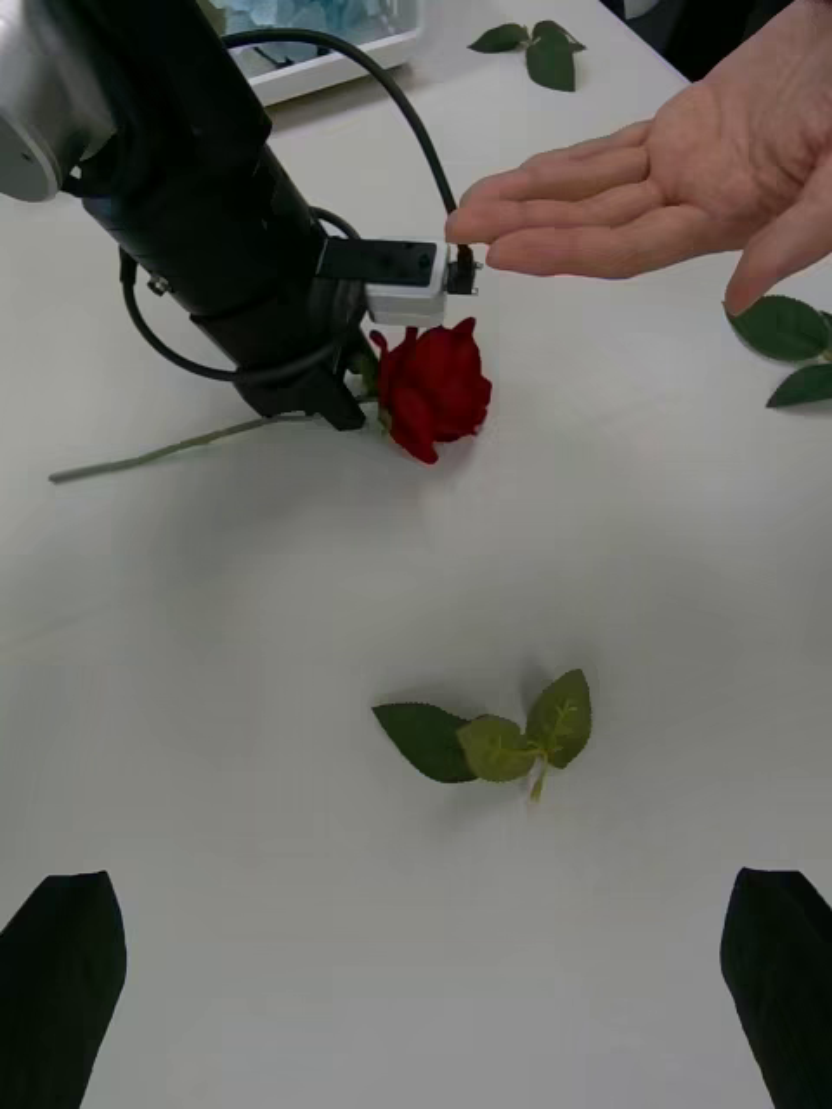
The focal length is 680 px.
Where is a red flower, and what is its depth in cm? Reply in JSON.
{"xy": [441, 383], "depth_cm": 40.9}
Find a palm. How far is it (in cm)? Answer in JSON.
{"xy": [754, 151], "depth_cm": 24.3}
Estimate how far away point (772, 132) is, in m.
0.238
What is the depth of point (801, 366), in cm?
44.7
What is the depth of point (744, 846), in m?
0.324
